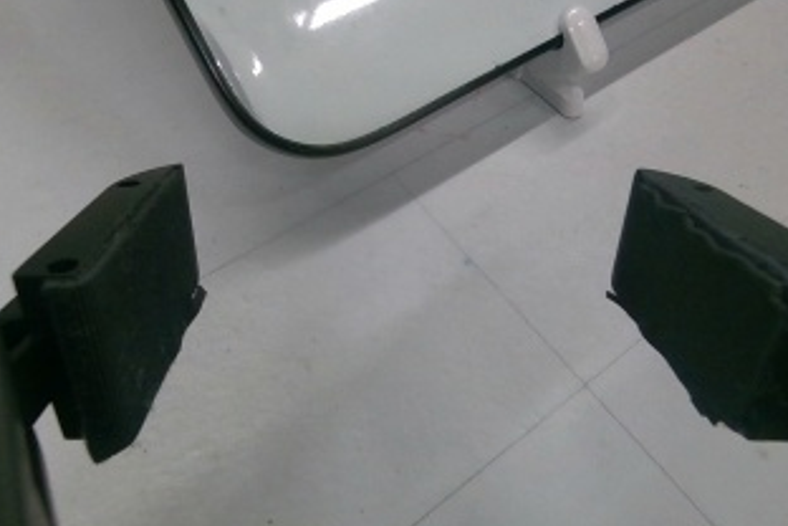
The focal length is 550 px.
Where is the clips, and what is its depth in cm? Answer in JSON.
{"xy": [584, 44], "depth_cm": 18.2}
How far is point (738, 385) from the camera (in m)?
0.075
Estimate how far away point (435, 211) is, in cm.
18.5
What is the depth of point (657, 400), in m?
0.152
